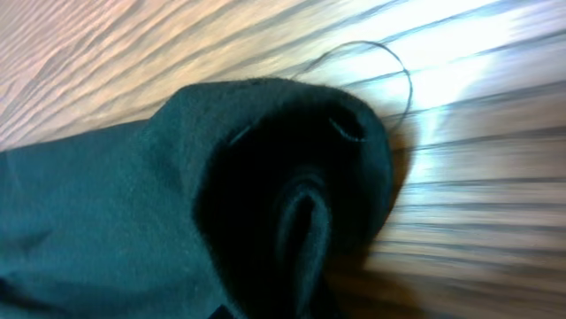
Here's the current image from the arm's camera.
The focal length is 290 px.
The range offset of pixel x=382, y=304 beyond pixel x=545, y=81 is 2.4 centimetres.
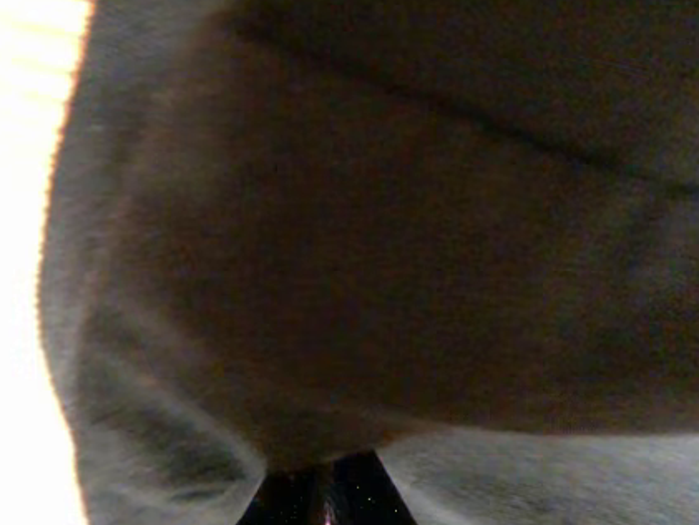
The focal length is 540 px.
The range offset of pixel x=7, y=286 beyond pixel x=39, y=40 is 3.3 centimetres.
